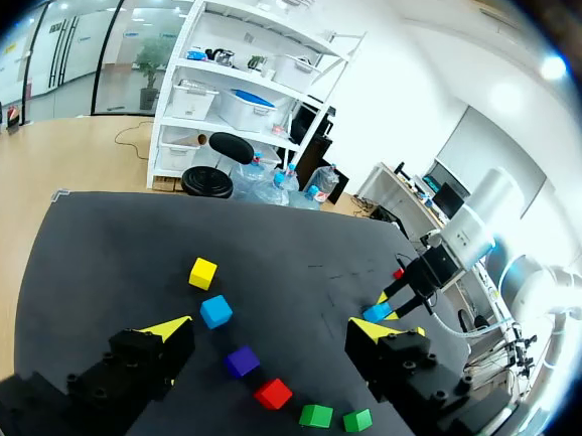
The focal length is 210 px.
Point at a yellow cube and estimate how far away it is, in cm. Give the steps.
Location: (202, 273)
Edges: (197, 286), (207, 260)
Span in the image = sqrt((207 - 197)^2 + (286 - 260)^2) = 28 px
Actual span ≈ 3.9 cm
Distance from the camera = focal length * actual span / span in the image = 210 * 3.9 / 28 = 29.2 cm
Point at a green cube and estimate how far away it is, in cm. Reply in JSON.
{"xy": [316, 415], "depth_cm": 19.6}
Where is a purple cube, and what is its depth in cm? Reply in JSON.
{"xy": [241, 361], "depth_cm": 21.7}
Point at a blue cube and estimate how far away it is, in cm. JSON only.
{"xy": [215, 311], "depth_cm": 24.7}
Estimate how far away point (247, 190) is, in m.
1.349
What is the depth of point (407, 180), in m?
2.254
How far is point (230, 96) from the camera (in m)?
1.188
